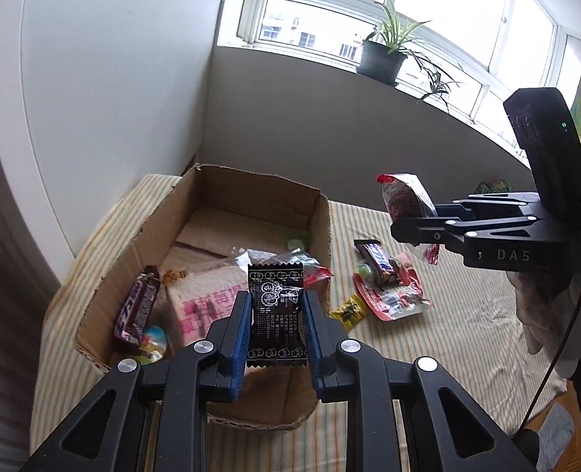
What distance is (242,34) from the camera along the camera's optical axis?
3.340 feet

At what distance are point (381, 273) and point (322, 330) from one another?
0.227 meters

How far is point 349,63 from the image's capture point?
1180mm

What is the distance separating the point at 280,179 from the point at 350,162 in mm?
580

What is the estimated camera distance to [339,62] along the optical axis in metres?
1.142

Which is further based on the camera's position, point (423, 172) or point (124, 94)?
point (423, 172)

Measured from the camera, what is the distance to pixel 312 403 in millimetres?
135

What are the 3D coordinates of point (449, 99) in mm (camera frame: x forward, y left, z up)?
(1310, -1109, 919)

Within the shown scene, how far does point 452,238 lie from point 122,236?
32.3 cm

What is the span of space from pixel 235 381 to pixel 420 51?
1.767 m

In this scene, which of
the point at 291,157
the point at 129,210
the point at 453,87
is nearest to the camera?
the point at 129,210

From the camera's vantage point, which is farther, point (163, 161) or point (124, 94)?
point (163, 161)

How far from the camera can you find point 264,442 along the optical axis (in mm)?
150

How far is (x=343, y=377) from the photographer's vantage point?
2.73 inches

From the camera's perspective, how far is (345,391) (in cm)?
6.6

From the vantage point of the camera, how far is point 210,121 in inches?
27.39

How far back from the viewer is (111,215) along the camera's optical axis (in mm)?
274

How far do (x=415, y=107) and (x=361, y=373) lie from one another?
0.847 metres

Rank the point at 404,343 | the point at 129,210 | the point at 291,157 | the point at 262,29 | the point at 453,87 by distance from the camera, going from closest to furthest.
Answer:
the point at 404,343
the point at 129,210
the point at 291,157
the point at 262,29
the point at 453,87

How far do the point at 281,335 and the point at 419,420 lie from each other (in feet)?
0.239

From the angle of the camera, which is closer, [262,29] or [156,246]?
[156,246]

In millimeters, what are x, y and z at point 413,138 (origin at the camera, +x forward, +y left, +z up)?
(748, -420, 327)

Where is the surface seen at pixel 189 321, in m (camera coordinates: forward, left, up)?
(0.174, 0.075, -0.065)
